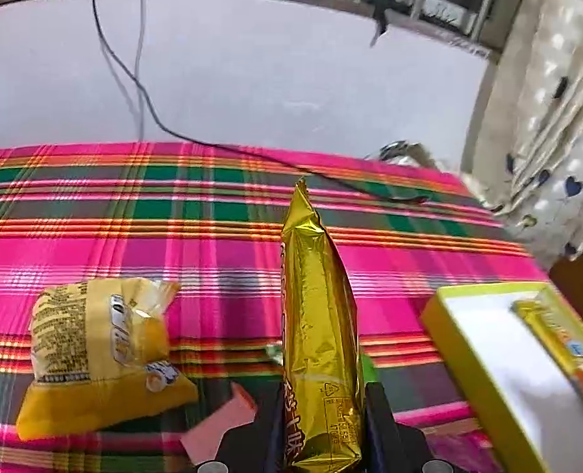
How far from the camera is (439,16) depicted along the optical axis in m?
0.686

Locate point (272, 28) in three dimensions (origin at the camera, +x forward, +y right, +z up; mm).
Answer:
(623, -38, 360)

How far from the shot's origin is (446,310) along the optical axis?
0.277m

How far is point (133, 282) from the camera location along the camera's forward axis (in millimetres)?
219

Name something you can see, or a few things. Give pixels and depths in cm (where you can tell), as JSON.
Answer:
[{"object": "tray", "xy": [459, 339], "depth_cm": 26.2}, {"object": "pink wrapper", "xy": [219, 429]}, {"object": "gold foil snack packet", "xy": [319, 332], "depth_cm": 11.4}, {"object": "yellow snack bag", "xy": [102, 351], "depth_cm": 17.9}, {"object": "black cable", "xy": [193, 144]}]

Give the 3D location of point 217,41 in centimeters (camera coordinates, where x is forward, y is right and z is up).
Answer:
(62.2, -13.0, 33.7)

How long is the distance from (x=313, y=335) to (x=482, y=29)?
853mm

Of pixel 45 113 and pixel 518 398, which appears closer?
pixel 518 398

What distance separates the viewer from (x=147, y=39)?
1.943 feet

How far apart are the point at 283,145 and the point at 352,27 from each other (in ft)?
0.851

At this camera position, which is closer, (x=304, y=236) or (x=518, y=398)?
(x=304, y=236)

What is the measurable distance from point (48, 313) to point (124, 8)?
584 mm

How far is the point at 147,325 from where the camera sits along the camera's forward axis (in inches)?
8.72

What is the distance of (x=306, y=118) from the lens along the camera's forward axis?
728 mm

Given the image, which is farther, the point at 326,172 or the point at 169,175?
the point at 326,172

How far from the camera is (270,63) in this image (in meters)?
0.659

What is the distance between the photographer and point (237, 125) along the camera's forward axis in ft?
2.341

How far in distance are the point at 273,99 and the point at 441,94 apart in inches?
13.16
